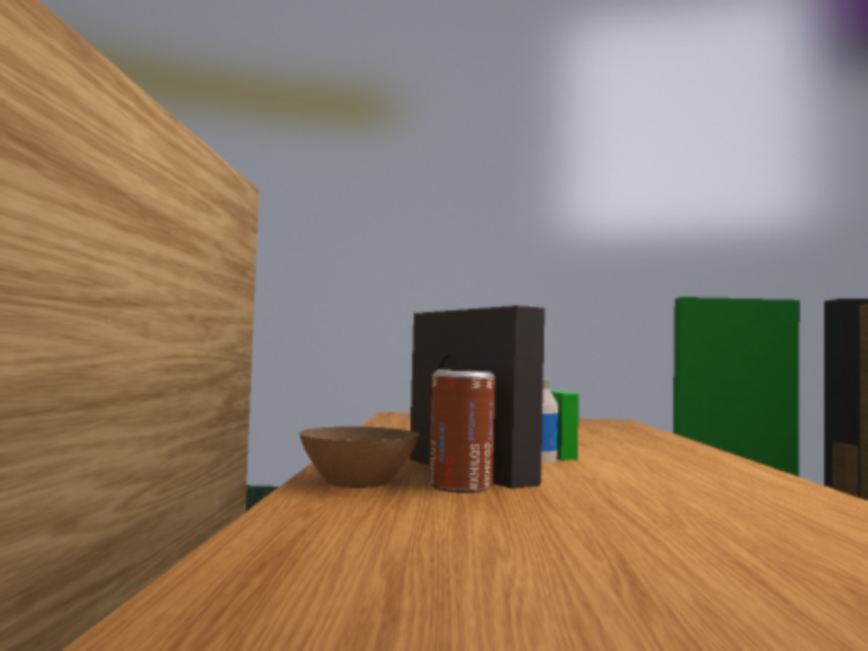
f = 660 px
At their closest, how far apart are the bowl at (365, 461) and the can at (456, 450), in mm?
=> 14
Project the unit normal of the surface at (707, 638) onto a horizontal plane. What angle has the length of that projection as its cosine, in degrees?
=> 90
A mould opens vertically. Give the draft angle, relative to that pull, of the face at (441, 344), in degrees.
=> 0
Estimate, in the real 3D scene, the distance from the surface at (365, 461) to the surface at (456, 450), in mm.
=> 93
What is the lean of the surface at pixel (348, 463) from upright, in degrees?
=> 32
